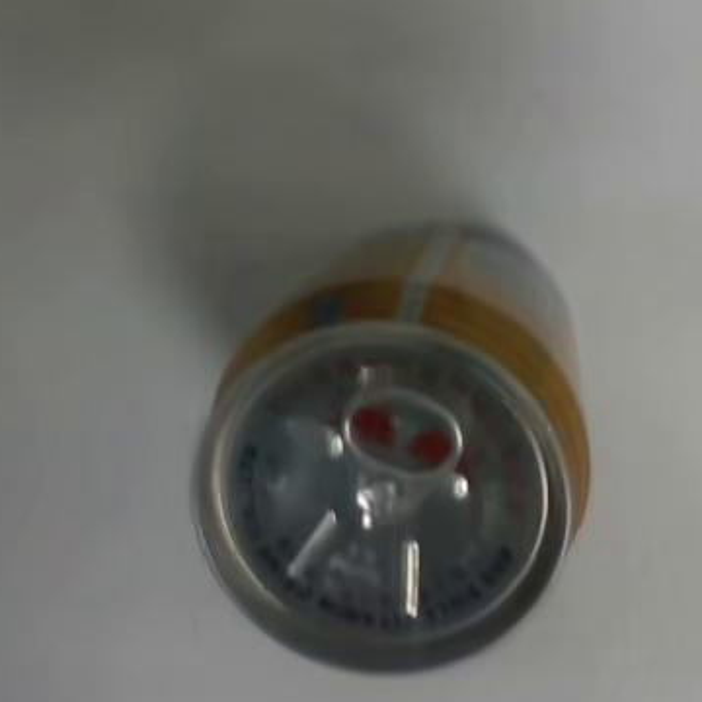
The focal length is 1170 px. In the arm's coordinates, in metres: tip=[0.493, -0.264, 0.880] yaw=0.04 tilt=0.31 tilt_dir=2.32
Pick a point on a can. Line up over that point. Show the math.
Can: pixel (387, 455)
Where the gripper would land: (441, 444)
Error right in the picture ≈ -0.009 m
Error up in the picture ≈ -0.003 m
Picture right, in the arm's axes = (cos(yaw), sin(yaw)) = (cos(0.04), sin(0.04)) = (0.999, 0.040)
Picture up, in the arm's axes = (-sin(yaw), cos(yaw)) = (-0.040, 0.999)
Move = error right · picture right + error up · picture up = -0.009 · (0.999, 0.040) + (-0.003) · (-0.040, 0.999) = (-0.009, -0.003) m
New position = tip + move = (0.493, -0.264) + (-0.009, -0.003) = (0.484, -0.267) m
Length of the move = √((-0.009)² + (-0.003)²) = 0.009 m
Already lined up (within 0.02 m)? 0.009 < 0.02, so yes
